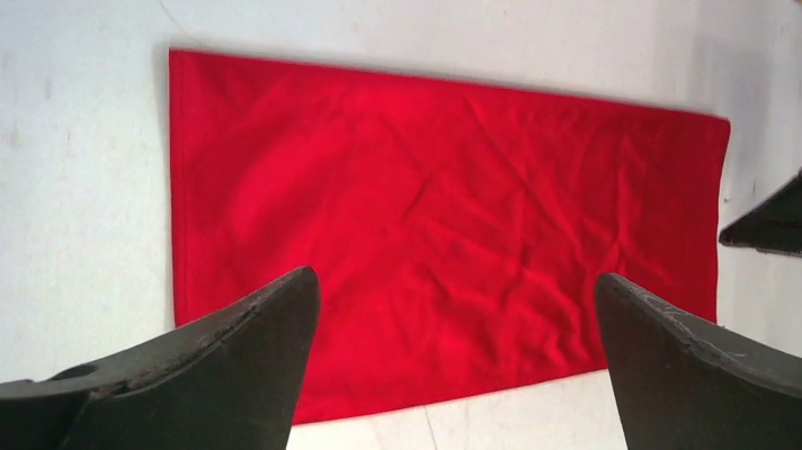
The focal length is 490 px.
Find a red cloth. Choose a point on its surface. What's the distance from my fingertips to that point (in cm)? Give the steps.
Where the fingertips would meet: at (453, 283), depth ≈ 14.9 cm
Red cloth: at (457, 195), depth ≈ 36.1 cm
Ahead = object depth − fingertip depth = 36.1 − 14.9 = 21.2 cm
Right of the fingertips ≈ 0.1 cm
Down from the fingertips ≈ -4.1 cm
Straight-line distance = √(ahead² + right² + down²) = √(21.2² + 0.1² + (-4.1)²) = 21.6 cm
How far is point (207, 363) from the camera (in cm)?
8.5
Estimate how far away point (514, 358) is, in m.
0.384
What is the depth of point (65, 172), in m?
0.258
